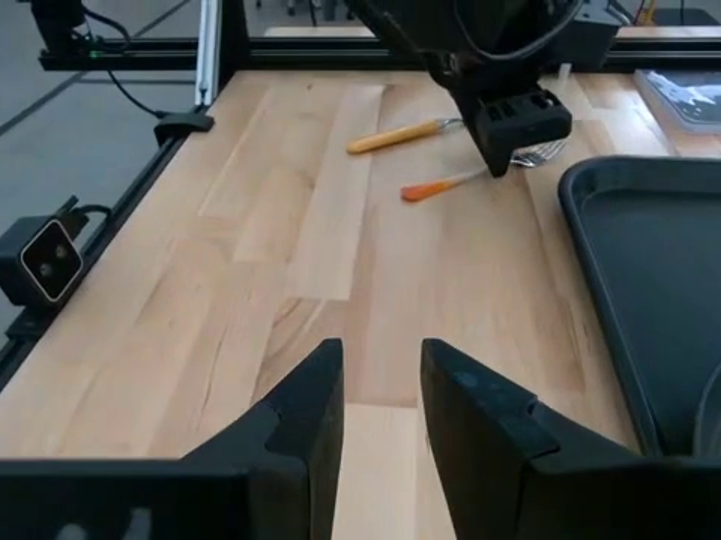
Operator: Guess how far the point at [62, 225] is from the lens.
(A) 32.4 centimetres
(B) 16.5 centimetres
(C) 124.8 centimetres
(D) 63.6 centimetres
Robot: A
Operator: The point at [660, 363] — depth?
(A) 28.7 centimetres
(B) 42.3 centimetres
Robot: A
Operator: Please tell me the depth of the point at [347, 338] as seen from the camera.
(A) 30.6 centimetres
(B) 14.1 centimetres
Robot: A
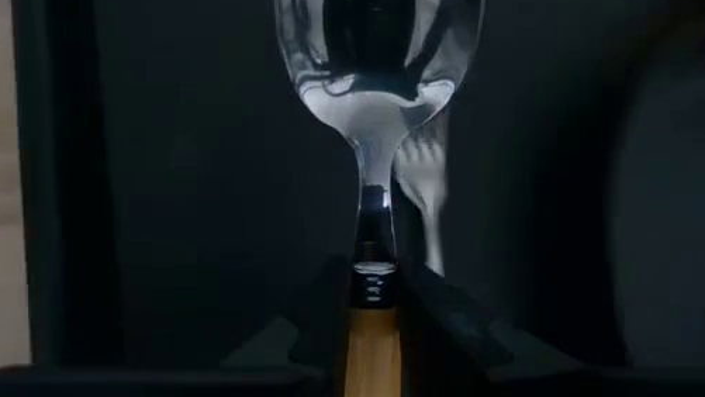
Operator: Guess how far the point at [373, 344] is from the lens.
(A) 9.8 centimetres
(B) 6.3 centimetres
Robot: A
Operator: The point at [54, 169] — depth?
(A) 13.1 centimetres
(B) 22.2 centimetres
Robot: A
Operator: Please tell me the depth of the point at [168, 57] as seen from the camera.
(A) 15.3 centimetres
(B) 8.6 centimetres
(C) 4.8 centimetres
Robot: A
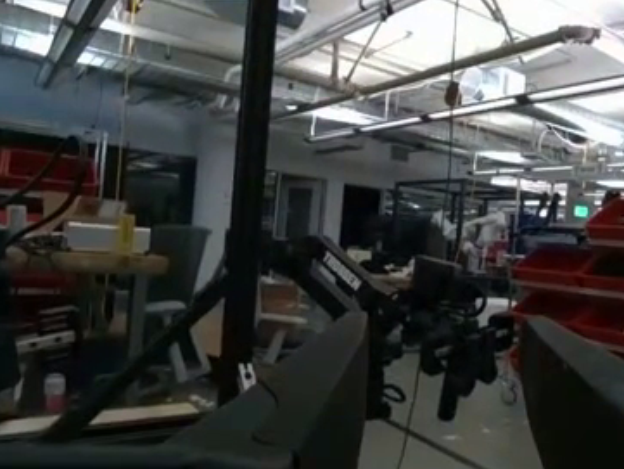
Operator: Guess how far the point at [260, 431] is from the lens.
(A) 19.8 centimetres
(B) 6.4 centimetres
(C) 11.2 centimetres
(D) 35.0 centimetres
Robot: B
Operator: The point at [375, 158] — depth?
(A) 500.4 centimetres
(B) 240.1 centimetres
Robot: A
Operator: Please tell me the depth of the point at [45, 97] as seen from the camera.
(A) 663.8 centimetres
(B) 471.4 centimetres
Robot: B
